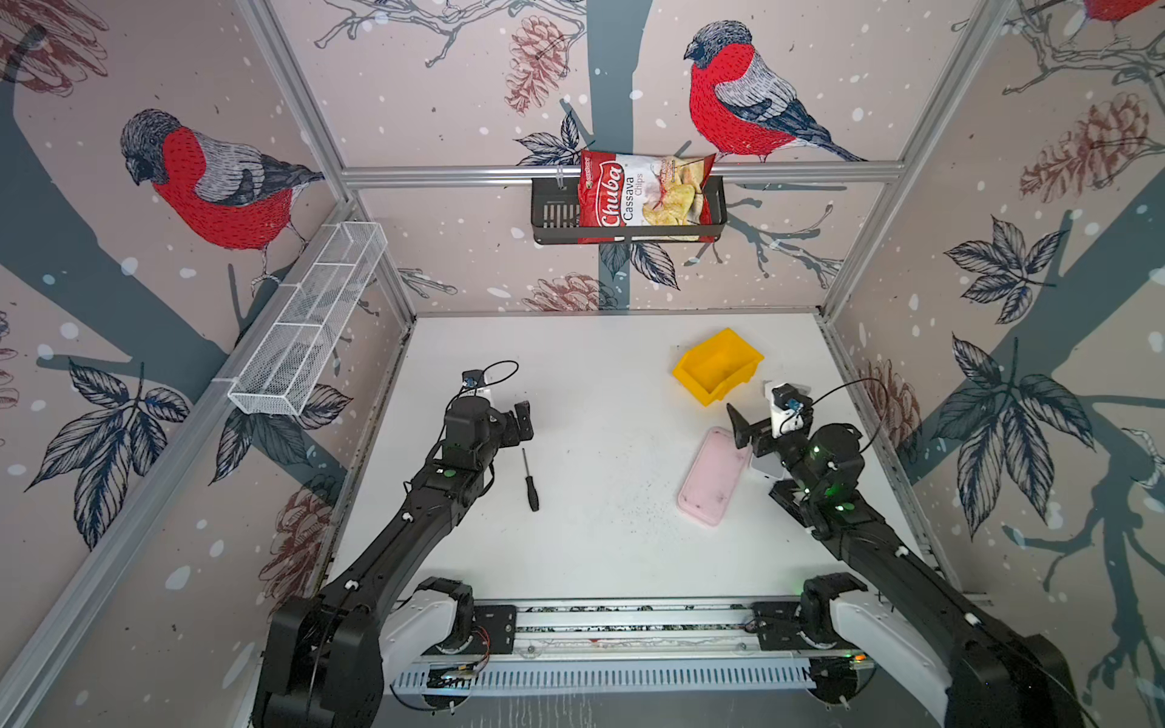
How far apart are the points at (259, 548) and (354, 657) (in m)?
0.494
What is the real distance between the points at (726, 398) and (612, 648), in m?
0.569
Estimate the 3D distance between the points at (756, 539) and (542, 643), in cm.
43.4
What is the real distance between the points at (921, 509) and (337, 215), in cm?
138.3
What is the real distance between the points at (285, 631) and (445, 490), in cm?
21.0
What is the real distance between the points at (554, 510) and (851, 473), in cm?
53.9
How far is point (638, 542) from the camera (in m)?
0.852
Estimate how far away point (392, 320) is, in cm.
123.6
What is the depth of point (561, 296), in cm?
124.2
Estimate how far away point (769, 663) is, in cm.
71.7
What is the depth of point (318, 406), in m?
0.899
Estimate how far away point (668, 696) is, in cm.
69.6
